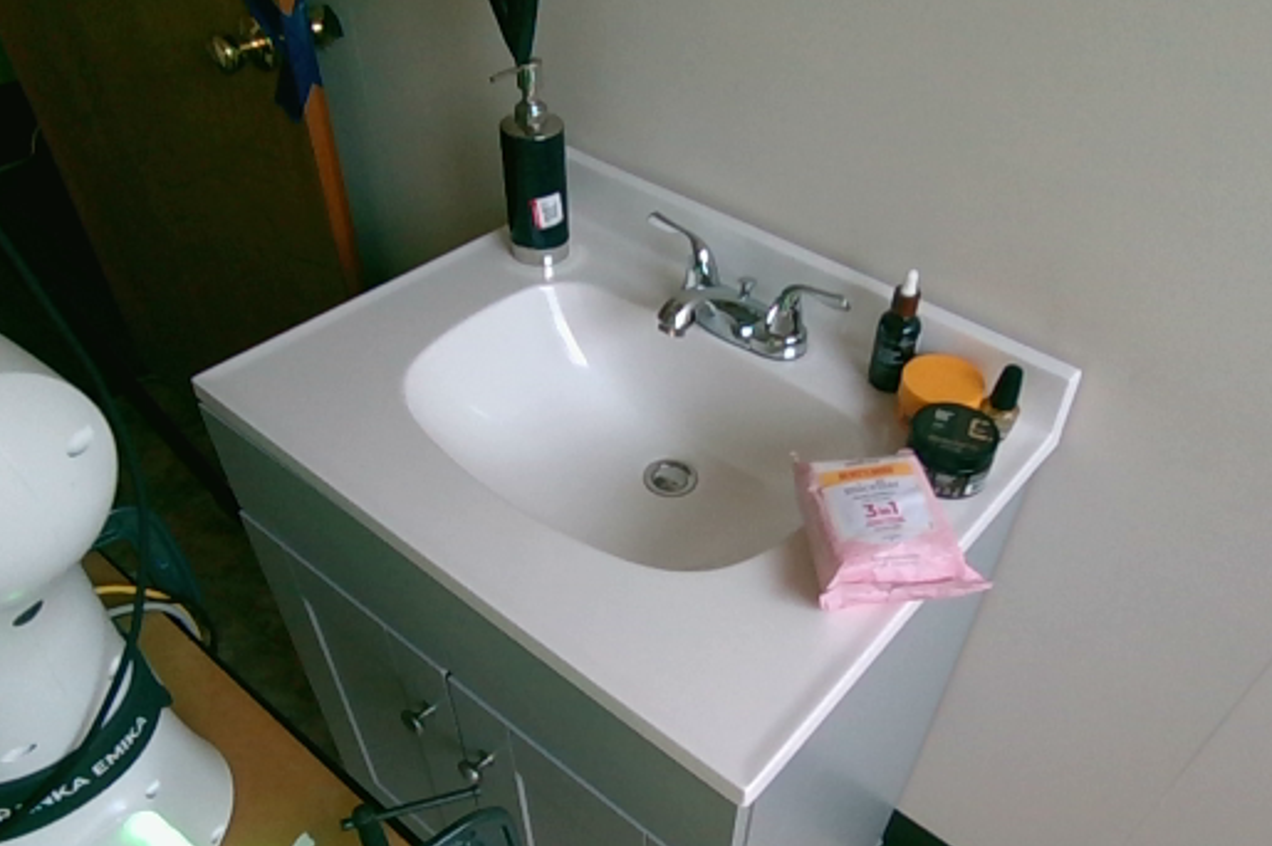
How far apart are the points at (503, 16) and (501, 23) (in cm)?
0.8
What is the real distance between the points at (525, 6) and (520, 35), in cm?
2.4
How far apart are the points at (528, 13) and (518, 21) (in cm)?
1.4
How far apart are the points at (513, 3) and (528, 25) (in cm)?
2.6
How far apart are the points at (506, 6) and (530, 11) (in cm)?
2.3
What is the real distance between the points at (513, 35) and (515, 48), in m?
0.010
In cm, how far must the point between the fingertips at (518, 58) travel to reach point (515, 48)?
1.8
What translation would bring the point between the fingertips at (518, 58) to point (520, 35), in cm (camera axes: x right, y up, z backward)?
0.6, 0.8, 2.4
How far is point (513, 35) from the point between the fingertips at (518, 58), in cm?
2.6
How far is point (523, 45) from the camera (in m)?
0.868
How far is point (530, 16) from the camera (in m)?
0.857
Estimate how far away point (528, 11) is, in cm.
85.1
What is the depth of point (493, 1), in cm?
84.7
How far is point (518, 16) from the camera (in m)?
0.843
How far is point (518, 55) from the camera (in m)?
0.868
